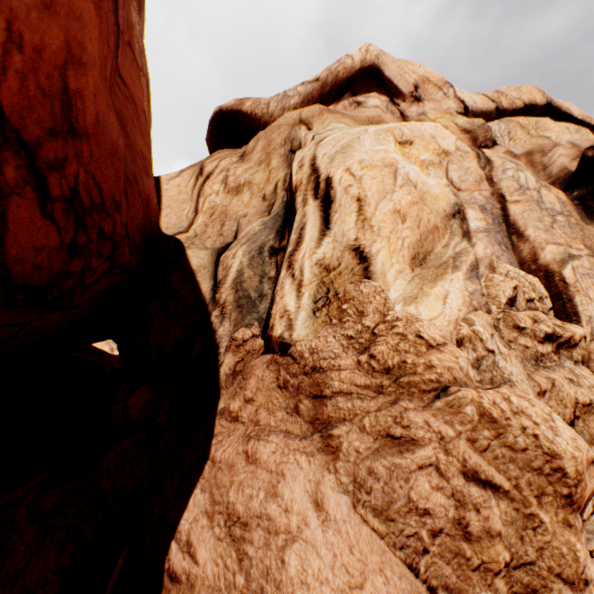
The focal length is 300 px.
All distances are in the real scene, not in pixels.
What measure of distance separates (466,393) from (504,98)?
51.2 feet

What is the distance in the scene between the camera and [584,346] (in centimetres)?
395

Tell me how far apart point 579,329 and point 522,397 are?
224 centimetres

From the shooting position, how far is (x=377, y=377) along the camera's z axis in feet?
11.0

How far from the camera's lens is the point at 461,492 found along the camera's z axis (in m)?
2.49

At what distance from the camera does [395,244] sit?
4.30 metres

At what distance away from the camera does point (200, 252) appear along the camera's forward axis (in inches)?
260

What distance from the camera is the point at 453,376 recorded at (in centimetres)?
308

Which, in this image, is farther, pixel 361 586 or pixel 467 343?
pixel 467 343

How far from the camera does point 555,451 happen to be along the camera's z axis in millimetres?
2314

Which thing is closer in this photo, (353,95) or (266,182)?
(266,182)

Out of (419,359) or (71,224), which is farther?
(71,224)

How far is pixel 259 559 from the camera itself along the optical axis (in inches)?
101

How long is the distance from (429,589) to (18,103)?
5.75 metres

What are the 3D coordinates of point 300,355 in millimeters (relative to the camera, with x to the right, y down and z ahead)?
(42, 754, 3859)

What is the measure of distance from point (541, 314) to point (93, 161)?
630 cm

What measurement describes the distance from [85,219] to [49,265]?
0.76 metres

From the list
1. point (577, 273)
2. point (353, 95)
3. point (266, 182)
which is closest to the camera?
point (577, 273)

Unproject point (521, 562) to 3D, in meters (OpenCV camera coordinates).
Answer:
(1.75, 2.08, 2.32)

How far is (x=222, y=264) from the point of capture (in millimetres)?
5969

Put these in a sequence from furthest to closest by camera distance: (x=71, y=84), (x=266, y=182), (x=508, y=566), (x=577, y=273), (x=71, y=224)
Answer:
1. (x=266, y=182)
2. (x=577, y=273)
3. (x=71, y=224)
4. (x=71, y=84)
5. (x=508, y=566)

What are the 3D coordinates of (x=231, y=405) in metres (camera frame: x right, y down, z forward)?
(-0.86, 1.42, 3.90)

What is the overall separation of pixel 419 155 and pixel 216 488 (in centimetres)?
657
